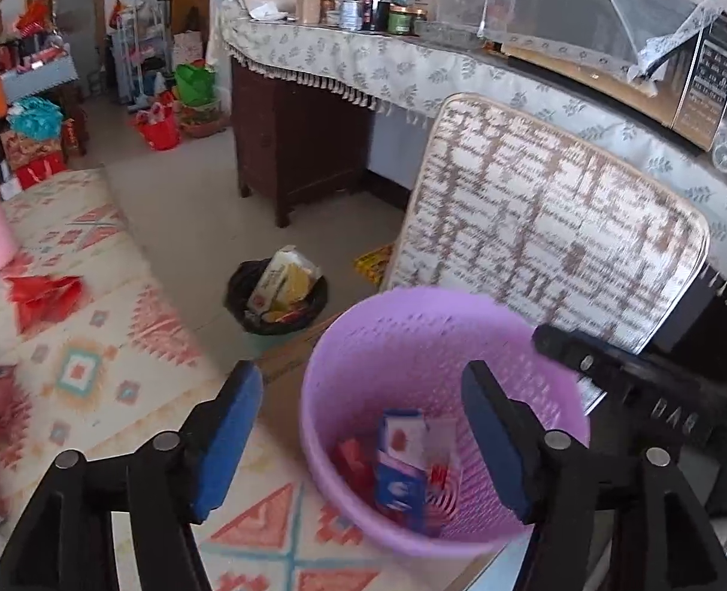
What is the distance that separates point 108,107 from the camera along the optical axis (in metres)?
2.879

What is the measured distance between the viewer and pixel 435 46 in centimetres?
72.0

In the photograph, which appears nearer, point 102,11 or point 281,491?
point 281,491

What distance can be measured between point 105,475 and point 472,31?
95.6 centimetres

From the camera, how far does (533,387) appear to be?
0.298 m

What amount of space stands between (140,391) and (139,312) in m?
0.082

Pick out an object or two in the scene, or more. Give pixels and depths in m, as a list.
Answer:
- purple bin [412, 351]: 0.355 m
- patterned worktop [125, 351]: 0.253 m

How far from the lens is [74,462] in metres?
0.063

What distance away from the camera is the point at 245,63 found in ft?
3.822

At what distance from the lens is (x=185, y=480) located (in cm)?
6.9

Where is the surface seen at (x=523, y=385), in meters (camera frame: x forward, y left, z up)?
(0.307, -0.146, -0.084)

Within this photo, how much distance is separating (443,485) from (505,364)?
0.460 feet

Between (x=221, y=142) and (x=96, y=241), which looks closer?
(x=96, y=241)

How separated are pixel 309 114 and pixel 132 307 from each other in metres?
1.269

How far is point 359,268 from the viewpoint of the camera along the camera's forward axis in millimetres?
1453

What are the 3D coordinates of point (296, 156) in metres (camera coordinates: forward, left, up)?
(1.430, 0.280, 0.572)

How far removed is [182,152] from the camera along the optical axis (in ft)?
6.894

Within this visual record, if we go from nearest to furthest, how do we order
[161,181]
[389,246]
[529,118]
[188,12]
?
1. [529,118]
2. [389,246]
3. [161,181]
4. [188,12]
